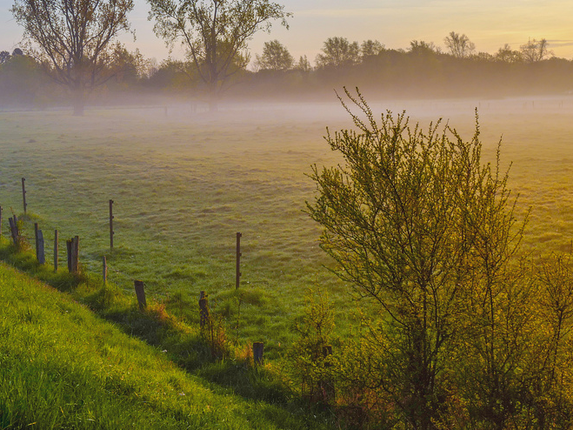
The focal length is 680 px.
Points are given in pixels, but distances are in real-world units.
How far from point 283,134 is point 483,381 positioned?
6491 cm

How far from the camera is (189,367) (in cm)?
1485

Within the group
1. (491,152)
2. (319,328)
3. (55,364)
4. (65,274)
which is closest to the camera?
(55,364)

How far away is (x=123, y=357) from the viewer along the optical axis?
1242 cm

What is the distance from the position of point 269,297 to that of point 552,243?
12804mm

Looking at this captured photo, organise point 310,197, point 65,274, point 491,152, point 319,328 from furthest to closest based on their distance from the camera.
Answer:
1. point 491,152
2. point 310,197
3. point 65,274
4. point 319,328

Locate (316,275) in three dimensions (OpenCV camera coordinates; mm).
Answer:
(1074, 2179, 24312)

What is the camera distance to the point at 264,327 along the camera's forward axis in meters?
19.0

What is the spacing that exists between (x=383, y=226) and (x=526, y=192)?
28.4 metres

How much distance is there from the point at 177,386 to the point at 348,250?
12.5 ft

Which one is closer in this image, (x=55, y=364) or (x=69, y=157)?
(x=55, y=364)

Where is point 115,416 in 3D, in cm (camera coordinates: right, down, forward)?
(-202, 238, 799)

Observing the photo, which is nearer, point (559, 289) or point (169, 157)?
point (559, 289)

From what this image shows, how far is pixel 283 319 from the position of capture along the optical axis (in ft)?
64.5

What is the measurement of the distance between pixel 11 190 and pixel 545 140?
149ft

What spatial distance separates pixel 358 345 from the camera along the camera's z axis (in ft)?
40.5

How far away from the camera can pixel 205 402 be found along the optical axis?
10.9 m

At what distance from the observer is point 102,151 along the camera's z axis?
6000cm

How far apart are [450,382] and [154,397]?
4829 millimetres

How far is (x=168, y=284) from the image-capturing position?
23.0 meters

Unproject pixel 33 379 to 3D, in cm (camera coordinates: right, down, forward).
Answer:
(-315, 204, 844)

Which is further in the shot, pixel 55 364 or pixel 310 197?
pixel 310 197

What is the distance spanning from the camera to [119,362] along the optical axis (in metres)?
11.7
